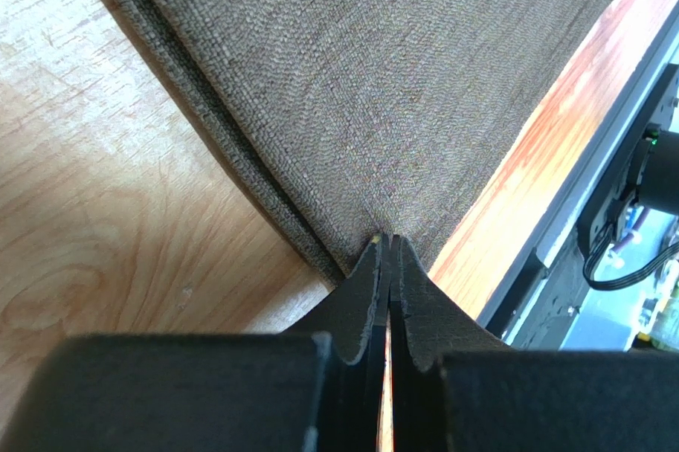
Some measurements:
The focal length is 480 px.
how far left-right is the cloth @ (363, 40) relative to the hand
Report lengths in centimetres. 0.7 to the left
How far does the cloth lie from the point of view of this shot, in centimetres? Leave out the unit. 12.5
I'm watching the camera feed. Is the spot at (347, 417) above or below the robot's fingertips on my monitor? below
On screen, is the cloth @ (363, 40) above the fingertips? yes
